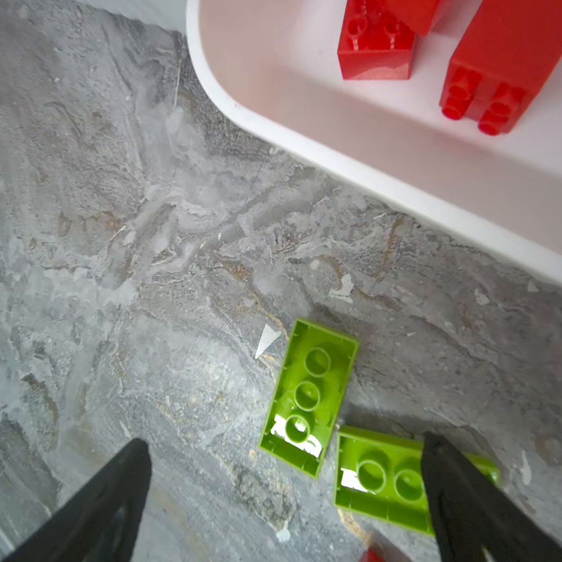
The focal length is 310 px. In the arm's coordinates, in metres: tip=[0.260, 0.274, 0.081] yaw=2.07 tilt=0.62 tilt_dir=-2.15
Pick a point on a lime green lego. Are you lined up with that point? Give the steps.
Lime green lego: at (320, 356)
Going straight down, the gripper lands at: (327, 402)
Gap right in the picture ≈ -0.003 m
Gap up in the picture ≈ 0.020 m
Picture right, in the arm's axes = (cos(yaw), sin(yaw)) = (cos(2.07), sin(2.07)) = (-0.479, 0.878)
Picture up, in the arm's axes = (-sin(yaw), cos(yaw)) = (-0.878, -0.479)
Move = gap right × picture right + gap up × picture up = -0.003 × (-0.479, 0.878) + 0.020 × (-0.878, -0.479) = (-0.016, -0.012) m
New position = tip + move = (0.260, 0.274) + (-0.016, -0.012) = (0.244, 0.262) m
Length of the move = √((-0.016)² + (-0.012)²) = 0.02000 m
Lined up (within 0.02 m)? 0.02000 ≥ 0.02, so no
